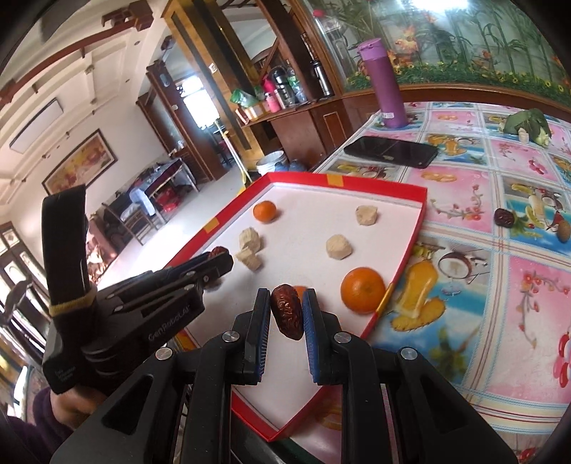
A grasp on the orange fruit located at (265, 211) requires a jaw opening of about thirty millimetres.
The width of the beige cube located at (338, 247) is twenty-three millimetres.
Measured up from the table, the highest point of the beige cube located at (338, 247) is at twenty millimetres.
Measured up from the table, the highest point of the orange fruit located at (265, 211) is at thirty-four millimetres.
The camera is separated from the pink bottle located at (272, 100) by one thousand five hundred forty-four millimetres.
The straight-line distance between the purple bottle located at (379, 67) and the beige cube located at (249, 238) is four hundred forty-six millimetres.
